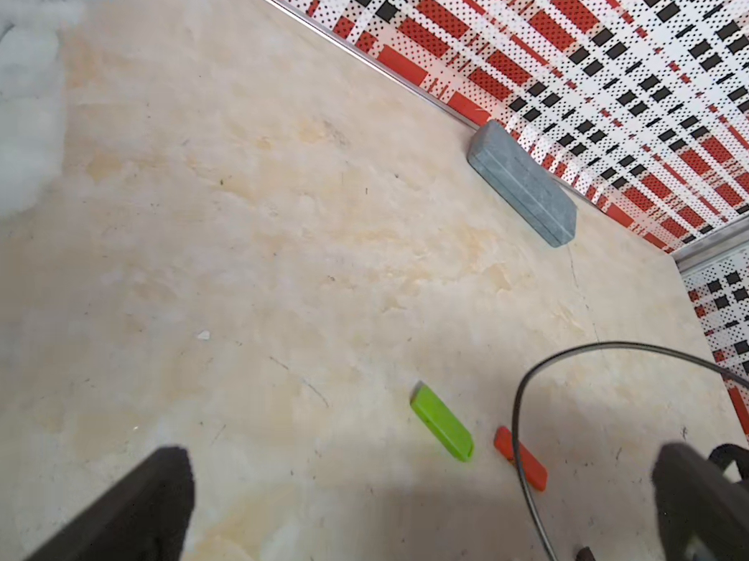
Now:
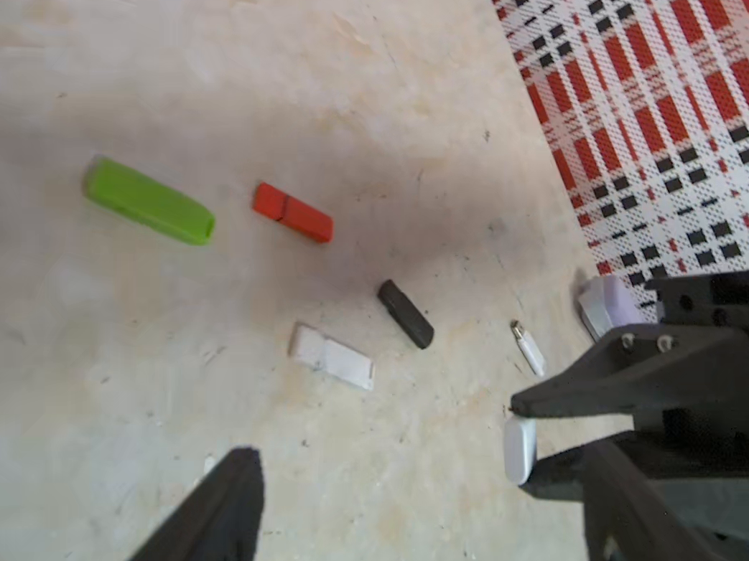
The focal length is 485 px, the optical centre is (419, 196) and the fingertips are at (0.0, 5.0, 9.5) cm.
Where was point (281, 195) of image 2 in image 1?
[513, 440]
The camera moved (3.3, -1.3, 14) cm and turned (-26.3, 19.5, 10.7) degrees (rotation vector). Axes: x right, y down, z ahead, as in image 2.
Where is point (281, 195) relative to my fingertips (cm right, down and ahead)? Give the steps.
Match in image 1: (513, 440)
Lens distortion: small
Corrected for the turn = (513, 440) rotated by (26.3, -19.5, -10.7) degrees = (362, 193)
Parallax in x = 362 - 281 = 81 px
Pixels from centre = 362 - 419 = -57 px
Depth = (focal length × move right - pixels from centre × move ahead) / parallax = (485 × 3.3 - (-57) × 14) / 81 = (1600.5 - (-798)) / 81 = 2398.5 / 81 = 29.6 cm
Right of the camera = (x - centre x) × depth / focal length = (281 - 419) × 29.6 / 485 = -8.4 cm
Down from the camera = (y - centre y) × depth / focal length = (195 - 196) × 29.6 / 485 = -0.1 cm
Offset = (right, down, depth) - fingertips = (-8.4, -0.1, 29.6) - (0.0, 5.0, 9.5) = (-8.4, -5.1, 20.1) cm
Between the fingers? no
